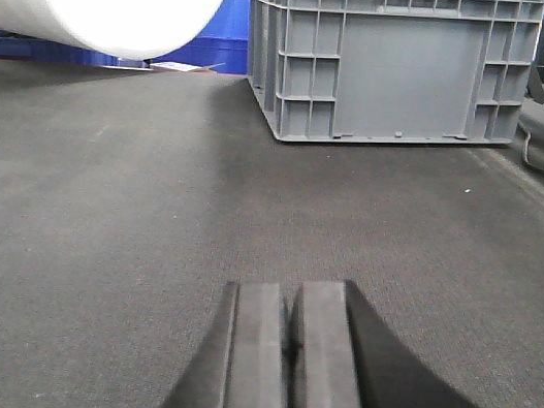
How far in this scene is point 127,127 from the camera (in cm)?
82.3

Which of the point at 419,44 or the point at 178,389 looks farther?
the point at 419,44

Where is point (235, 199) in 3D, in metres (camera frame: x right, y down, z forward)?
(-0.041, -0.005, 0.588)

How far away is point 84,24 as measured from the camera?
106.3 cm

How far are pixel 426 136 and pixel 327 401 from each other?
0.781 meters

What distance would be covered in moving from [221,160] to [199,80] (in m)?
0.534

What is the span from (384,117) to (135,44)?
663 mm

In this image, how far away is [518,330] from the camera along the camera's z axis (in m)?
0.391

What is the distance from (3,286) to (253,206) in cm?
25.8

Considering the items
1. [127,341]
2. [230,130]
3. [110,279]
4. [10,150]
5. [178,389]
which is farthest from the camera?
[230,130]

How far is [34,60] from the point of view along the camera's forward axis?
129.9 centimetres

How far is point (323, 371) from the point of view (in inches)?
3.19

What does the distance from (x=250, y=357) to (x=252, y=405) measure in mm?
10

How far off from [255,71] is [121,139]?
42.1 centimetres

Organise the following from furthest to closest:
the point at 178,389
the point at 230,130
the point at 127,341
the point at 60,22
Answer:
the point at 60,22, the point at 230,130, the point at 127,341, the point at 178,389

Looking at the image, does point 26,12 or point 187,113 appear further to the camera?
point 26,12

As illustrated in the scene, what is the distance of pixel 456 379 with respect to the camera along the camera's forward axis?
1.115 feet

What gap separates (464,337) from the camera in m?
0.381

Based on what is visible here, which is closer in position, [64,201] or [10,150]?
[64,201]

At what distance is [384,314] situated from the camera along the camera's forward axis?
1.317ft

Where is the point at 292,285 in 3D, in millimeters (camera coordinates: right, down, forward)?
(18, 68, 432)

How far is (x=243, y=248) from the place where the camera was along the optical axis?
48.7 cm

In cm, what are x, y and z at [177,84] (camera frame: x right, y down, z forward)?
(-21.3, -27.0, 113.7)
